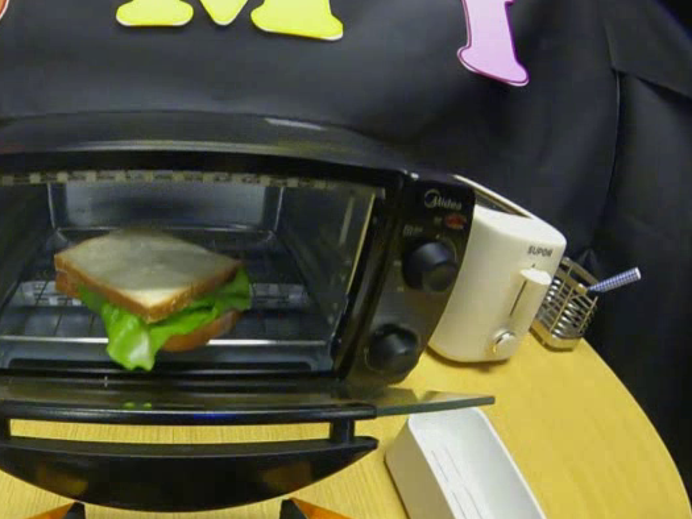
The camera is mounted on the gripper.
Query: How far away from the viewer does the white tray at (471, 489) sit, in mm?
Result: It's 225 millimetres away.
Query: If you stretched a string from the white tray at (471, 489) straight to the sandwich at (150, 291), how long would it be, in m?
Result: About 0.251 metres.
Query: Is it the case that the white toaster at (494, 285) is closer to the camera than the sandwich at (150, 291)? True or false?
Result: False.
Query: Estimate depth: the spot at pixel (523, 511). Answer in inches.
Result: The depth is 7.6 inches.
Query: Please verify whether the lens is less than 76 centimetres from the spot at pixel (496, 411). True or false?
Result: True.
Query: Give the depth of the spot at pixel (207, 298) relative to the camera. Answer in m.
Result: 0.269 metres from the camera.
